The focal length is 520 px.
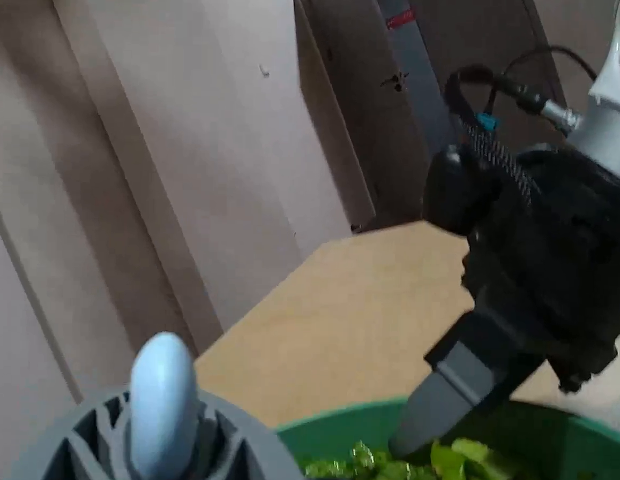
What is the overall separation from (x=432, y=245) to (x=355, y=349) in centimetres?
29.3

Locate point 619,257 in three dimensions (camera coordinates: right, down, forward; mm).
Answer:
(121, 7, 216)

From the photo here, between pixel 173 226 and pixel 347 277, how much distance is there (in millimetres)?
1489

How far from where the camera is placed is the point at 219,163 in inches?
97.57

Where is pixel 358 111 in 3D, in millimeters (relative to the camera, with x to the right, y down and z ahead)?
(424, -1049, 4436)

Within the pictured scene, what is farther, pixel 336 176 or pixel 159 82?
pixel 336 176

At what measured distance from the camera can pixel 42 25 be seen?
1.92m

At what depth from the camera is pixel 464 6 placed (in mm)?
3985

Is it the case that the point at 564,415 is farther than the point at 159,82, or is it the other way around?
the point at 159,82

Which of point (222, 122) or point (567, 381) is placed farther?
point (222, 122)

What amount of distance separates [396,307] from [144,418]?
1.803 feet

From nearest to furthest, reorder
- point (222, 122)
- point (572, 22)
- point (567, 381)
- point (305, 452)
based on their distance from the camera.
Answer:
point (567, 381) → point (305, 452) → point (222, 122) → point (572, 22)

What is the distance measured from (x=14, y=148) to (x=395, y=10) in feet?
11.12

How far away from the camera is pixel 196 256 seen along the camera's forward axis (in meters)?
2.18

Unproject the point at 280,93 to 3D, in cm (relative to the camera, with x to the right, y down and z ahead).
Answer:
(-17.5, -104.7, 375.6)

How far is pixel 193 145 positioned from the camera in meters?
2.33

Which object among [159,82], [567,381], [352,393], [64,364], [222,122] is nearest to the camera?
[567,381]

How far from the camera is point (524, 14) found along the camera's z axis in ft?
12.68

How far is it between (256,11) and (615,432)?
3956mm

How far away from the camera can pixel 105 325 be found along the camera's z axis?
74.60 inches

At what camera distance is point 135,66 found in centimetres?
209.5

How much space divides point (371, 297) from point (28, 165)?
1.54m

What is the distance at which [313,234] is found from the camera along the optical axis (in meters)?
3.73
